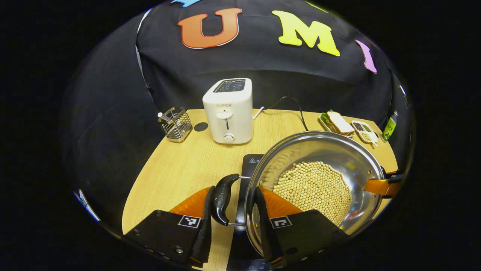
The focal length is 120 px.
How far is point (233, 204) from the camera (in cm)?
18.7
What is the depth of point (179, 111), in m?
0.352
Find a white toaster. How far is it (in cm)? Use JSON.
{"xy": [227, 98], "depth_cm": 24.6}
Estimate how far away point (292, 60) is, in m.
0.387
